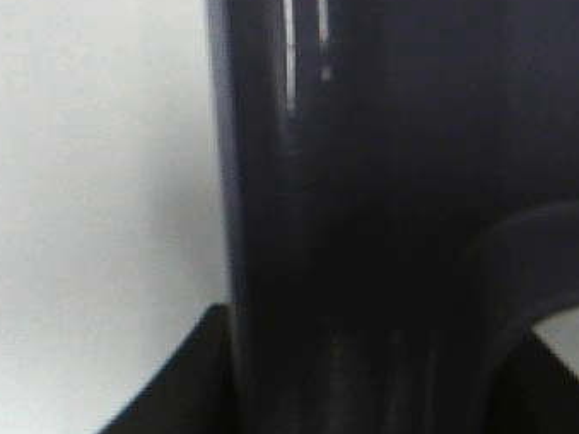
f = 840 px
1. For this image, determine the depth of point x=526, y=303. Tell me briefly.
Roughly 4 inches.
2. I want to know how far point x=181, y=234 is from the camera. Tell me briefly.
Point x=181, y=234 sits about 4 inches away.
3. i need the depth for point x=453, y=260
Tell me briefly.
Estimated at 4 inches.
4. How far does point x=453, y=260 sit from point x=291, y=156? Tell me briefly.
1 inch or so.
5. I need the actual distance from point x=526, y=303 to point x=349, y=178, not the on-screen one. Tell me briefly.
Around 1 inch.
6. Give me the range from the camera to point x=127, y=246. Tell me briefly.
I'd estimate 4 inches.
